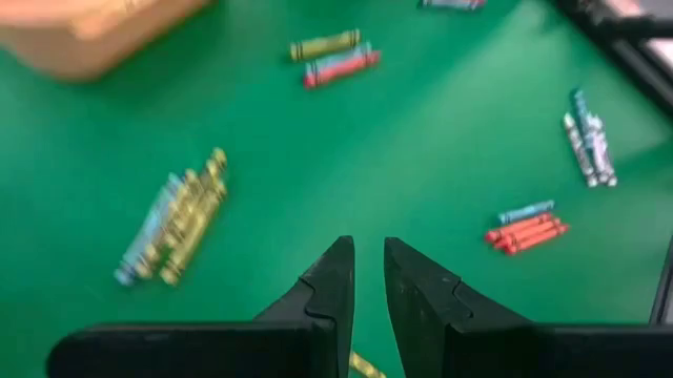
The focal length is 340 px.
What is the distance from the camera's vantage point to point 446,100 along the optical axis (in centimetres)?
36.4

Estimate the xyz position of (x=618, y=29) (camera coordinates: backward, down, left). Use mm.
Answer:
(-464, -224, -384)

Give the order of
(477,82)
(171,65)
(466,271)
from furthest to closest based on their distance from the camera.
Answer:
1. (477,82)
2. (466,271)
3. (171,65)

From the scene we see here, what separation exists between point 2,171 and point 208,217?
131mm

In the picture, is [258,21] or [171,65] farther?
[258,21]

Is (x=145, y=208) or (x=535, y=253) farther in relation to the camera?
(x=535, y=253)

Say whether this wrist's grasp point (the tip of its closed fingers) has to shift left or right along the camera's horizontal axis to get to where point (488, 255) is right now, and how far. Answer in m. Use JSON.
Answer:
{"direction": "right", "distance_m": 0.131}

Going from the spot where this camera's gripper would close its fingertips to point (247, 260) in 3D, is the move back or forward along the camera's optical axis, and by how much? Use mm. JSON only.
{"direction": "forward", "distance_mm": 143}

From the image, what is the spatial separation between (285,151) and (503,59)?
30.5 cm

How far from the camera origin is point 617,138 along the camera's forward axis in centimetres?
44.4

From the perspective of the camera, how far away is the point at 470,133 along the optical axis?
360 millimetres

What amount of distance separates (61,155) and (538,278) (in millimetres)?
417

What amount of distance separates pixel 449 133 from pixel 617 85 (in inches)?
12.72

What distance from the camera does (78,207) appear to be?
0.228 meters

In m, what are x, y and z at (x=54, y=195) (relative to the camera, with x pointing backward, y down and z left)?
(-0.225, 0.002, 0.190)

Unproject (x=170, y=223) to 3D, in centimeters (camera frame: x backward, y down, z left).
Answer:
(-23.7, 2.2, 11.8)

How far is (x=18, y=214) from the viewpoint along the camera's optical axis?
0.708ft

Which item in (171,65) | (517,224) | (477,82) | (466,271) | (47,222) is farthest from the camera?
(477,82)

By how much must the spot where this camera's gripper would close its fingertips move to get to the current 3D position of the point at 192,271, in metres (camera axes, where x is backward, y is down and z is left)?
(-0.129, 0.037, 0.113)

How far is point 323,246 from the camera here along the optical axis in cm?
27.4

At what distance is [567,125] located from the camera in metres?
0.415

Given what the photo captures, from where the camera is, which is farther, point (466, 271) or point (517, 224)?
point (517, 224)

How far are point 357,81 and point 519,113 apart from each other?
20.4 centimetres

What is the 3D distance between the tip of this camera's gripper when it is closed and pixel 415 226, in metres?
0.206

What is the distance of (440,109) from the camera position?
0.357 metres

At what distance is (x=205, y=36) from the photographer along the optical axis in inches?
11.59

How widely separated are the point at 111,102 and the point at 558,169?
1.465ft
